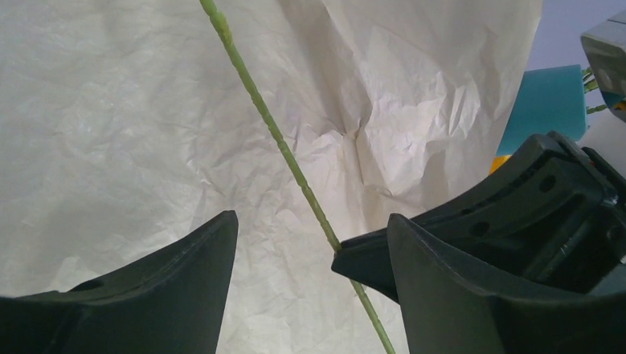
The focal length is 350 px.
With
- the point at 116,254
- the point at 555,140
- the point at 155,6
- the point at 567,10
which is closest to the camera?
the point at 555,140

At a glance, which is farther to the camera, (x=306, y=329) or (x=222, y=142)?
(x=306, y=329)

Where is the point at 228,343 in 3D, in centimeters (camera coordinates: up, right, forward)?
(-11.2, -5.7, 23.3)

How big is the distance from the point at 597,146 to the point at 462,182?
167 millimetres

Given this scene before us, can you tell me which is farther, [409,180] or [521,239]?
[409,180]

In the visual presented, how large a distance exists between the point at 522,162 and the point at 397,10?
22.2 centimetres

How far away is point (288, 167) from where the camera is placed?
28.7 centimetres

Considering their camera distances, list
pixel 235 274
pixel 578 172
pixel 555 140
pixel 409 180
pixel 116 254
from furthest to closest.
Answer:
1. pixel 409 180
2. pixel 235 274
3. pixel 116 254
4. pixel 555 140
5. pixel 578 172

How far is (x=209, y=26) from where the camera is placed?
0.241 m

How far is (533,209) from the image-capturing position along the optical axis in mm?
136

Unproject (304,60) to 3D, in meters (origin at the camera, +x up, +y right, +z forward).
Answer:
(0.105, -0.007, 0.311)

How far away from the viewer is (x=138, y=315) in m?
0.068

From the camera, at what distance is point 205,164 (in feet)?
0.755

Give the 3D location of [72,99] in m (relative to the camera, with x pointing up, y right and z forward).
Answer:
(0.039, -0.120, 0.173)

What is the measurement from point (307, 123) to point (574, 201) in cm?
21.1

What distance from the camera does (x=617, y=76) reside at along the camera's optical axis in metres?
0.135

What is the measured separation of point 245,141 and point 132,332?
0.201 meters

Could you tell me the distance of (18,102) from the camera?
15.6 cm

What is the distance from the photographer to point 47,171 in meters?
0.162

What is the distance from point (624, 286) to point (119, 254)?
8.86 inches

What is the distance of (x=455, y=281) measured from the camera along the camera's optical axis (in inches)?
3.09

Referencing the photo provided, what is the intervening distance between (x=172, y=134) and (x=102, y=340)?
173mm

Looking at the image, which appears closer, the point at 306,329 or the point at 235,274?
the point at 235,274
